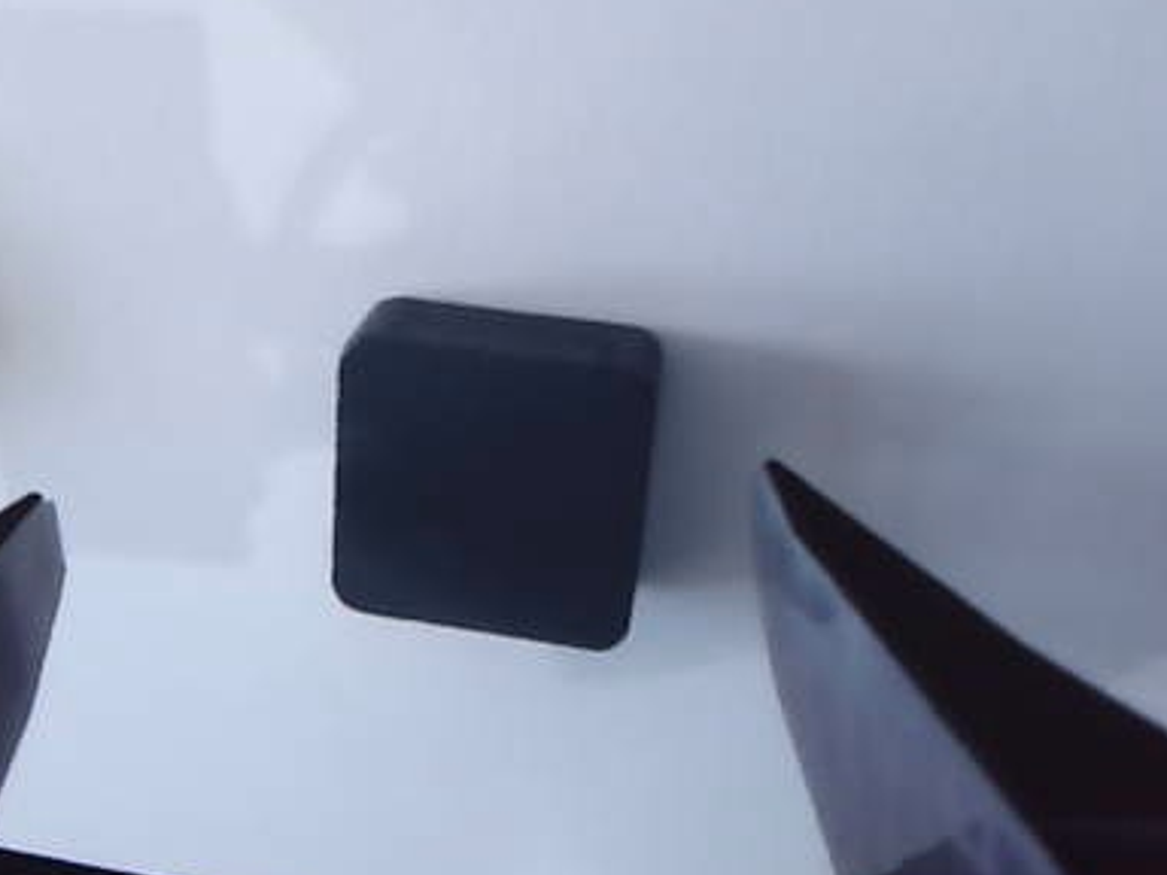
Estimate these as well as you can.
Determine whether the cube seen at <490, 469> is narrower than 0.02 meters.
no

